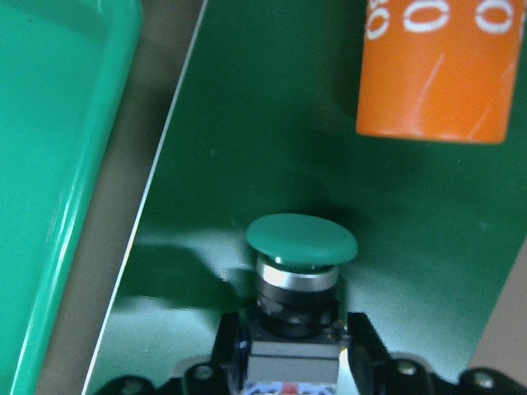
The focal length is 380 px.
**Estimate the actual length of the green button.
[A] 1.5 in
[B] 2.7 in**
A

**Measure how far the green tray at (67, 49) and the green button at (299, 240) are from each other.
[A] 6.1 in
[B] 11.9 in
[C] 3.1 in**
A

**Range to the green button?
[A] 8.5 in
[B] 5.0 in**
B

